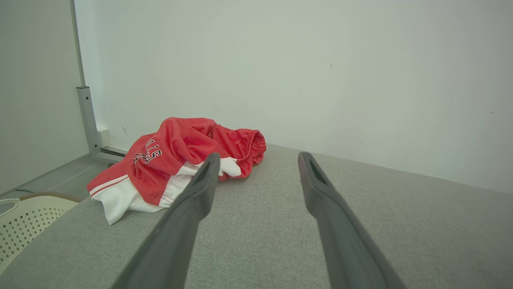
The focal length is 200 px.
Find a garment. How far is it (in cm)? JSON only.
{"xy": [176, 156], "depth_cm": 29.1}
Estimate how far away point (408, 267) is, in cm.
22.6
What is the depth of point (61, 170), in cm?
79.4
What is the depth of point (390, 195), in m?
0.350
